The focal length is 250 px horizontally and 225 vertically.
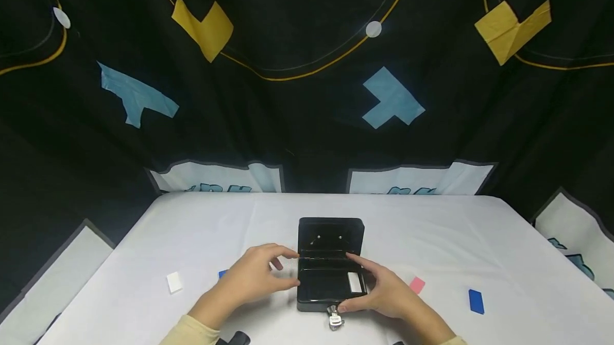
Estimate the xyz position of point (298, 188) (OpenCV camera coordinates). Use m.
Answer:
(-0.024, 0.051, 0.727)

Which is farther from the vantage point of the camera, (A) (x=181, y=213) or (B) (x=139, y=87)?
(A) (x=181, y=213)

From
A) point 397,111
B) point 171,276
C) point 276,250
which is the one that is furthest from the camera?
point 397,111

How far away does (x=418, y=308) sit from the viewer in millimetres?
375

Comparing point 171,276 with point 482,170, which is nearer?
point 171,276

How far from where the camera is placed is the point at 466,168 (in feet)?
2.240

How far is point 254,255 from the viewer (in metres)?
0.396

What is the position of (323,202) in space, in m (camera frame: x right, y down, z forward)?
(0.048, 0.096, 0.705)

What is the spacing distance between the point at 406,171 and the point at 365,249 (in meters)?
0.266

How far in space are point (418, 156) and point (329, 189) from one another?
0.254 m

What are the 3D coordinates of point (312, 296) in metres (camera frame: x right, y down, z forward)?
(0.010, 0.254, 0.463)

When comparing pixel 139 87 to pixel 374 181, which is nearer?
pixel 139 87

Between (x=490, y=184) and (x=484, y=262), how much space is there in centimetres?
28.4

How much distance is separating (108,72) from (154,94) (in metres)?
0.082

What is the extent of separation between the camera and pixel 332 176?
0.688 m

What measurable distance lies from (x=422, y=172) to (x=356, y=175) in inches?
7.13

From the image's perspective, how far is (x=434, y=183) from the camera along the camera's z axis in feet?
2.358

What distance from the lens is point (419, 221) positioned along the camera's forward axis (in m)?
0.640

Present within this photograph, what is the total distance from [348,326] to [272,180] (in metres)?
0.424

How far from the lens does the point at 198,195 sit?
0.716 m

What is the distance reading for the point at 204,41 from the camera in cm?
49.4

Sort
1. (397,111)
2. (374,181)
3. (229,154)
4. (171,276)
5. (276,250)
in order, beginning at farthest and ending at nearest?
(374,181), (229,154), (397,111), (171,276), (276,250)

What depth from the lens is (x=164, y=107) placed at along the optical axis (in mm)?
534
